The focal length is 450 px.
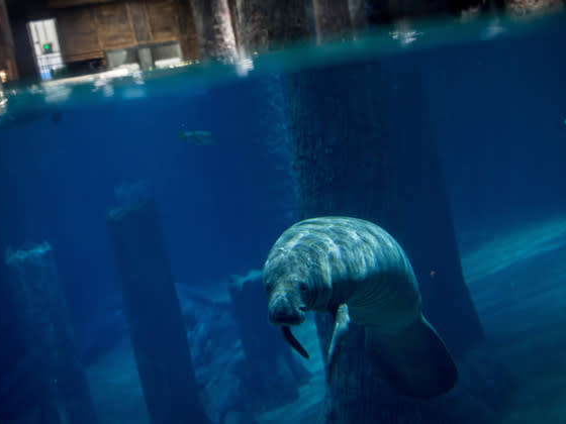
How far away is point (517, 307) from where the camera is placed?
10818 millimetres

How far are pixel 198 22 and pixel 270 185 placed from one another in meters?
9.41

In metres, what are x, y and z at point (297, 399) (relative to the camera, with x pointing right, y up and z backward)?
(0.37, -4.69, -11.31)

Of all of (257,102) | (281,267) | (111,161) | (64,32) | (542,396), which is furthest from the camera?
(111,161)

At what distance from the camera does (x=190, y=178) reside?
1453 inches

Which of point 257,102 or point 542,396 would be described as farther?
point 257,102

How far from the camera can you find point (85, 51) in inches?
390

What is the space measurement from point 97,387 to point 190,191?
22.1m

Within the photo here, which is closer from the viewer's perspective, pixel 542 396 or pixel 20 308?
pixel 542 396

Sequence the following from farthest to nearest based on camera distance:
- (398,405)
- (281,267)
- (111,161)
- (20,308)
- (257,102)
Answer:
(111,161), (257,102), (20,308), (398,405), (281,267)

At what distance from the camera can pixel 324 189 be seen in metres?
5.87

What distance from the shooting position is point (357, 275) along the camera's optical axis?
12.6 feet

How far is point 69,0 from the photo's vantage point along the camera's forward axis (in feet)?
30.7

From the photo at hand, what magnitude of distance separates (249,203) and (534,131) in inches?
1859

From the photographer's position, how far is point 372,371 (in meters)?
5.74

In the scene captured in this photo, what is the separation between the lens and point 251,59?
980 centimetres

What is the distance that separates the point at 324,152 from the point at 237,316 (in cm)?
717

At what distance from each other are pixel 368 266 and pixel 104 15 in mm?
9212

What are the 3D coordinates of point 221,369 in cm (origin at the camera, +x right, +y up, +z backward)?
(-174, -451, -1295)

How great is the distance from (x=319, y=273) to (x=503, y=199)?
91.2ft

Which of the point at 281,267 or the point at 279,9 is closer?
the point at 281,267

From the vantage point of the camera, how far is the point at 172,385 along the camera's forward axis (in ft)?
34.4

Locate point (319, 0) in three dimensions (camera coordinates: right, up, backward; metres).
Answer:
(0.57, 3.28, -6.99)
